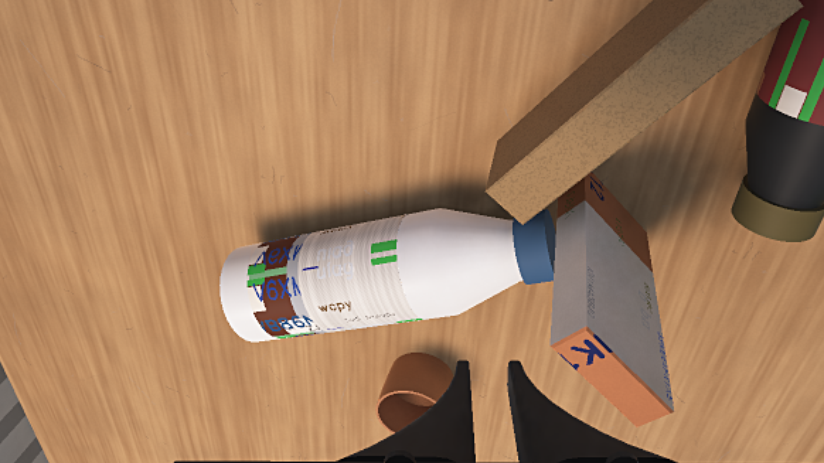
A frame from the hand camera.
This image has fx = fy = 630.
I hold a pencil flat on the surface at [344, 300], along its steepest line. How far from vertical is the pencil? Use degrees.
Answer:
81
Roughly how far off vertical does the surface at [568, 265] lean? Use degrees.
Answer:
0
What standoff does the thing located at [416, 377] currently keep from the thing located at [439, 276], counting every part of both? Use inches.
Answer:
2
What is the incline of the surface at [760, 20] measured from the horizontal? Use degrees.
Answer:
0
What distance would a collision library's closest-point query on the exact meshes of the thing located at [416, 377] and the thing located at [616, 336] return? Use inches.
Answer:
5
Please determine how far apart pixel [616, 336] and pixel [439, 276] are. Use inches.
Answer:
3
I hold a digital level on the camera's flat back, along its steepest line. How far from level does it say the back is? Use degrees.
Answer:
36
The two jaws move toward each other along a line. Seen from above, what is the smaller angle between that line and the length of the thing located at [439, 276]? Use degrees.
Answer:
18
